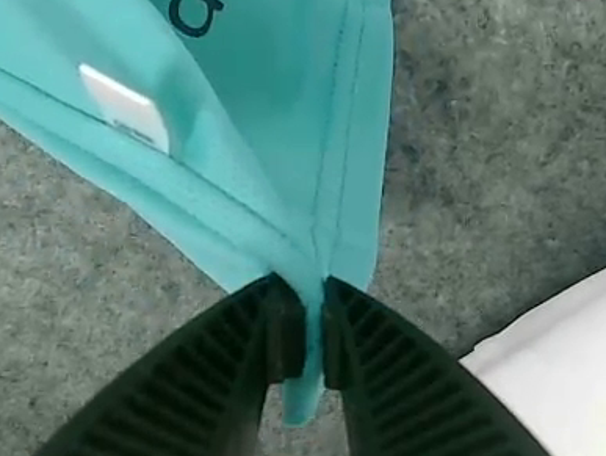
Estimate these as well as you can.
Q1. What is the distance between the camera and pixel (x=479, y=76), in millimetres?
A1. around 237 millimetres

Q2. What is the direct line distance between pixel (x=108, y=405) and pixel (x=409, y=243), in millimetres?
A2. around 169 millimetres

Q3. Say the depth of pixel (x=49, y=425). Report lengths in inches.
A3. around 10.3 inches

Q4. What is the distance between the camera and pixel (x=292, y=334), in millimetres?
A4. around 126 millimetres

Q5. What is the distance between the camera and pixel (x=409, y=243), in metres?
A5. around 0.253 metres

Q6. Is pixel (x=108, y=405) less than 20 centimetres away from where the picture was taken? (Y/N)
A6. Y

